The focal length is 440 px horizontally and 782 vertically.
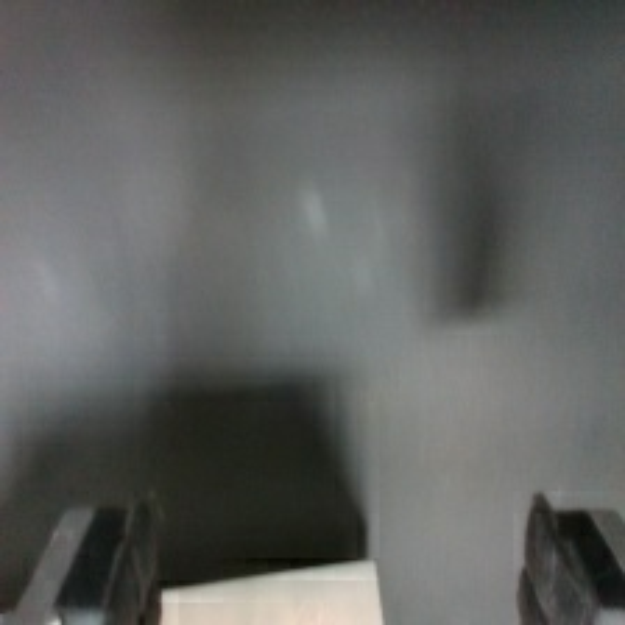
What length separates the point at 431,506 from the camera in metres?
0.129

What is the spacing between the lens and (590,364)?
0.119 m

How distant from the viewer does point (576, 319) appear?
0.376 ft

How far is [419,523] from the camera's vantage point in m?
0.130

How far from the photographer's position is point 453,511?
0.426 ft

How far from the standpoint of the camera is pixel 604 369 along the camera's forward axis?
0.119 metres
